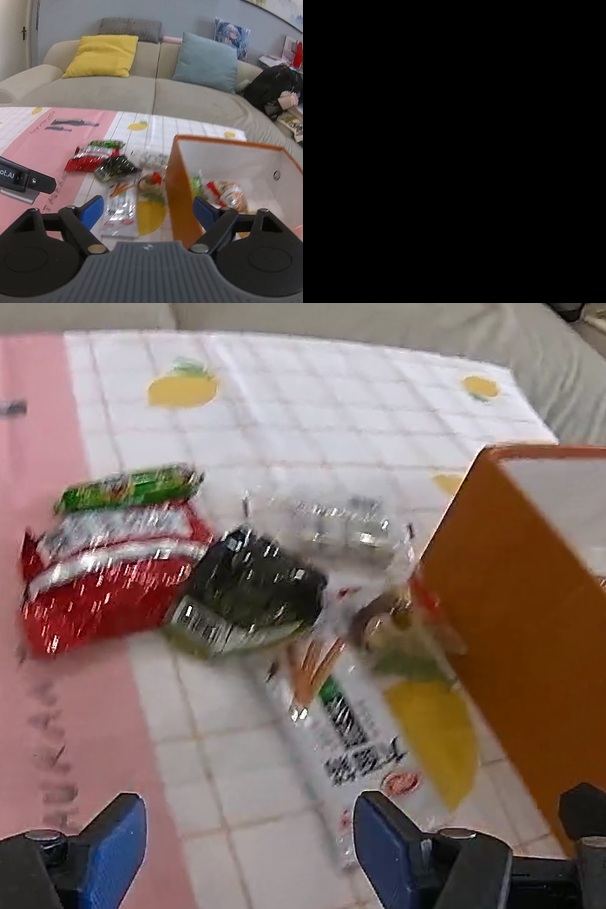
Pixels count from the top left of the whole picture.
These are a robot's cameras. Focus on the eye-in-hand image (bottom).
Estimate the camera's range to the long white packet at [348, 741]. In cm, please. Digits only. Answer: 31.4
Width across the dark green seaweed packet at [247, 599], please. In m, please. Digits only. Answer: 0.066
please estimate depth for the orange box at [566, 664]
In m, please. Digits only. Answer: 0.290
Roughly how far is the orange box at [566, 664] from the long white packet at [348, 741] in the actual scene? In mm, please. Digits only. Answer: 116
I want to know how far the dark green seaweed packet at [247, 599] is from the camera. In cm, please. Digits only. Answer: 34.2
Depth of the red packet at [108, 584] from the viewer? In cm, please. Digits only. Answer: 32.2
